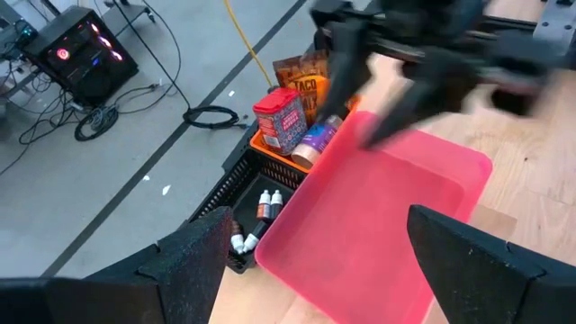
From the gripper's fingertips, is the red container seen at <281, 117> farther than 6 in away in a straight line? yes
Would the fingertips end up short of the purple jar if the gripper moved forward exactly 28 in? no
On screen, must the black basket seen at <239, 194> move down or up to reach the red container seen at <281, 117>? up
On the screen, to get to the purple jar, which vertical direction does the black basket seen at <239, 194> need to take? up
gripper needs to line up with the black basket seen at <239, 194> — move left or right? left
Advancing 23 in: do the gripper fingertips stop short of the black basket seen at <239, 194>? no
